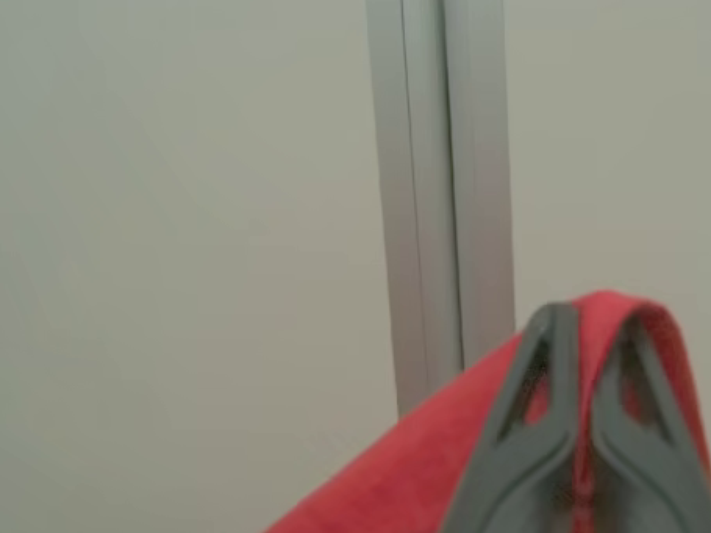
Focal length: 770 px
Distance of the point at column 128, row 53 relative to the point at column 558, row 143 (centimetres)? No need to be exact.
24 centimetres
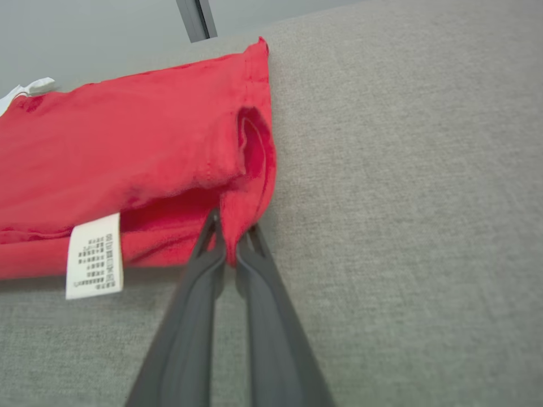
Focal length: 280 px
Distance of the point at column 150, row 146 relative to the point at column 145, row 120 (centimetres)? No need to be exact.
4 centimetres
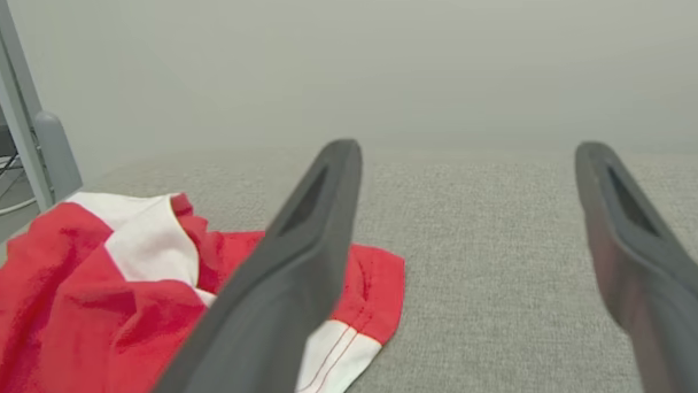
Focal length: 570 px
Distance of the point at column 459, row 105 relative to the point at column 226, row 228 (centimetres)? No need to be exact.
42 centimetres
